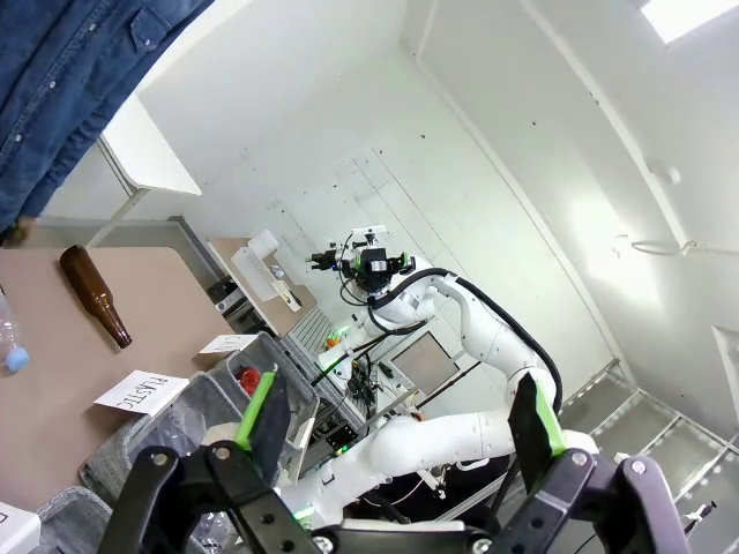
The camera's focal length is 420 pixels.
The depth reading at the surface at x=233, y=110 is 2.45 metres.
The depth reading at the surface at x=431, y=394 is 2.60 metres.
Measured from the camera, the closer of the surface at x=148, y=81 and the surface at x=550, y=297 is the surface at x=148, y=81.
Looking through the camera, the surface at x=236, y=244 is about 2.17 metres away.
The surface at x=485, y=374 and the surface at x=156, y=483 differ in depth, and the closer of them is the surface at x=156, y=483.
